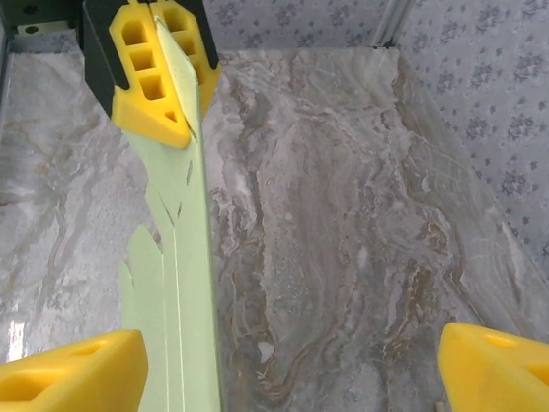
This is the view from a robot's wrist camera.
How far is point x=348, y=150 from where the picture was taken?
62 centimetres.
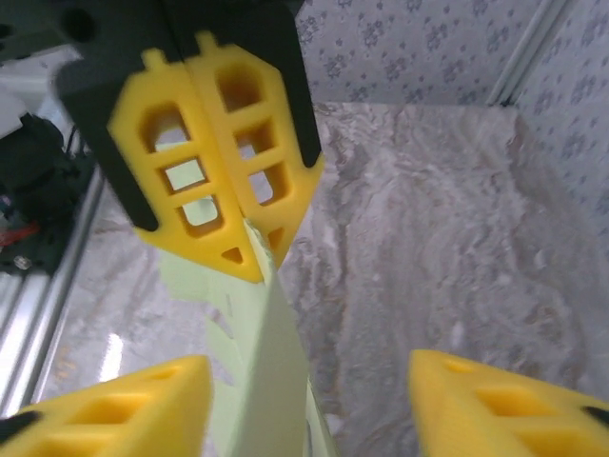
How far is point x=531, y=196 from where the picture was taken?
58 centimetres.
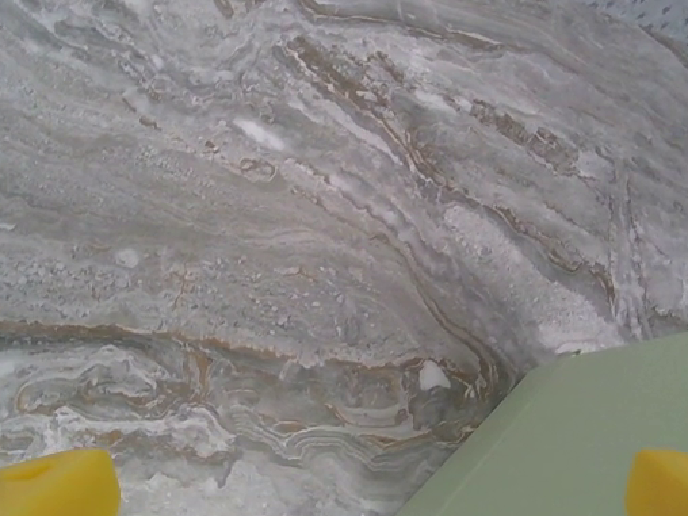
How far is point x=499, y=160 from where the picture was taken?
42 centimetres.
